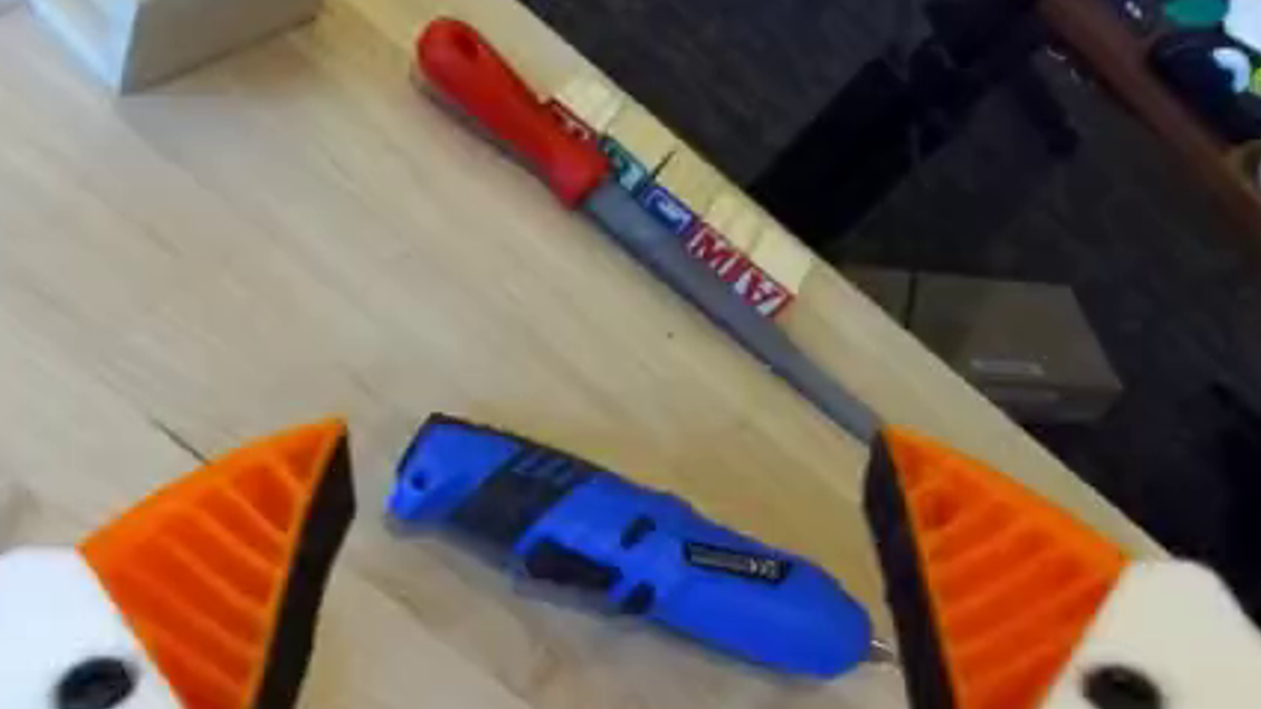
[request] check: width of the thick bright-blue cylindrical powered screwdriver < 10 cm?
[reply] yep
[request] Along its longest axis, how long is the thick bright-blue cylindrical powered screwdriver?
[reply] 20.4 cm
